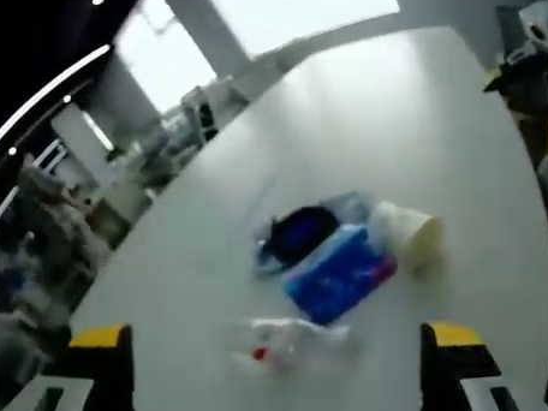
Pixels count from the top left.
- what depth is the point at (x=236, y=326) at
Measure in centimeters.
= 34.6
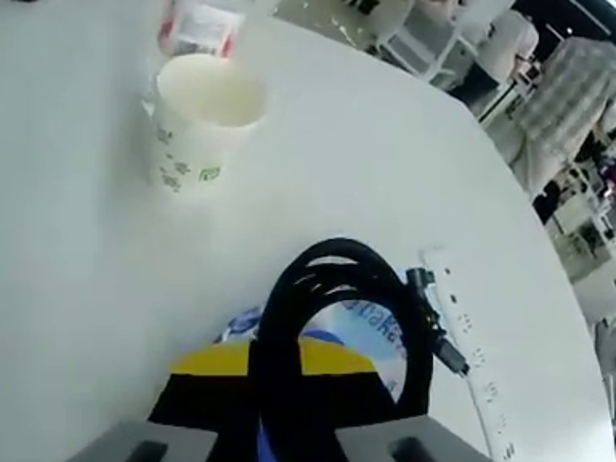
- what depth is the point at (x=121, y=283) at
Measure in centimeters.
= 17.3
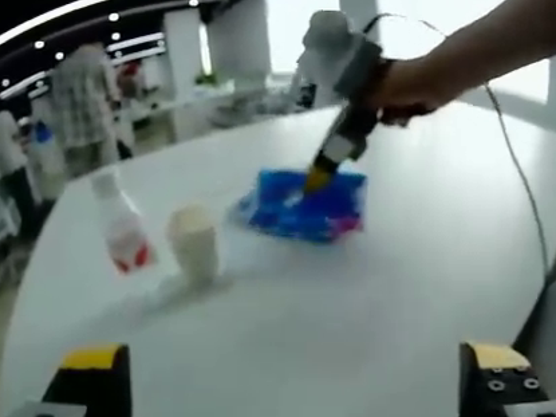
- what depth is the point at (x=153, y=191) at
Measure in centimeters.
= 66.1
